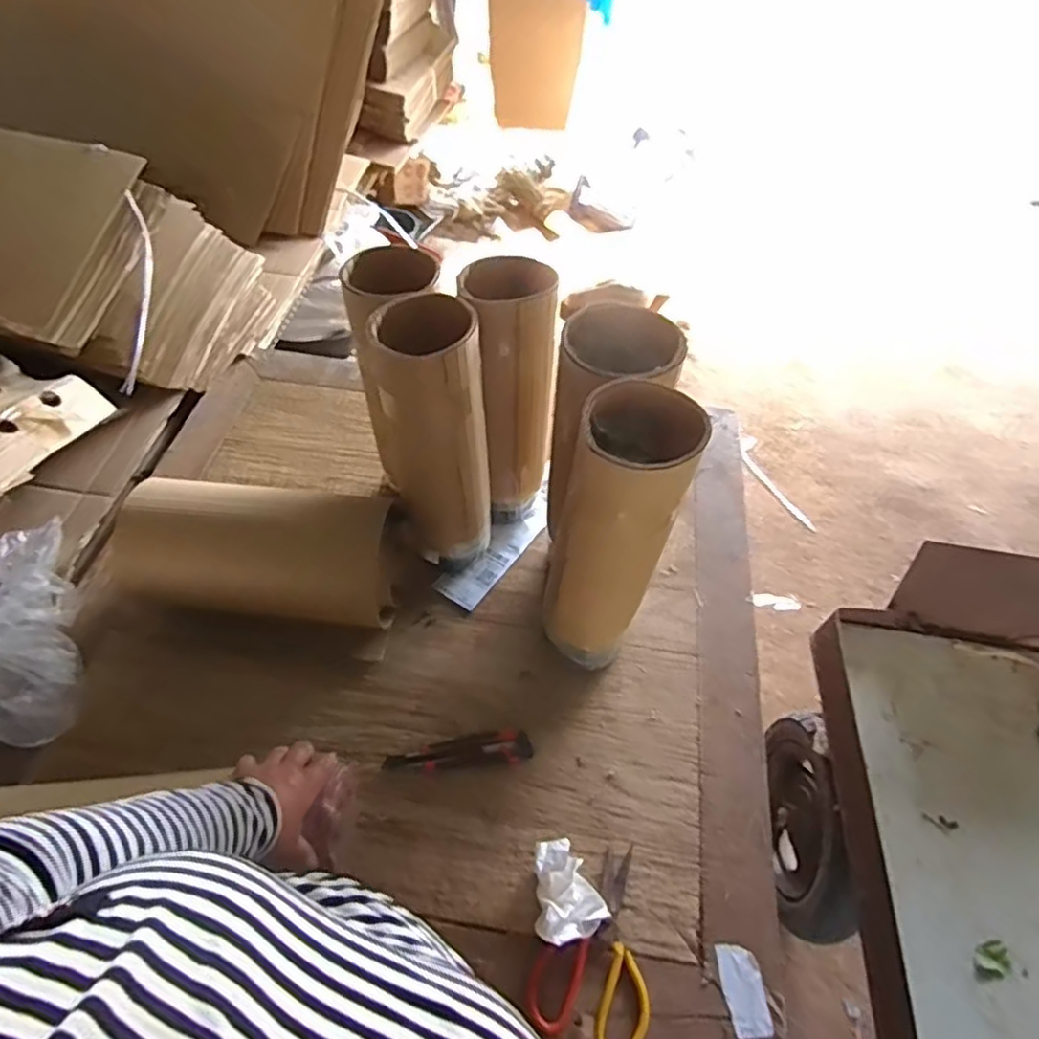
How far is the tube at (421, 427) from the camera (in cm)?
85.6
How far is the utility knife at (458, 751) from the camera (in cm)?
84.8
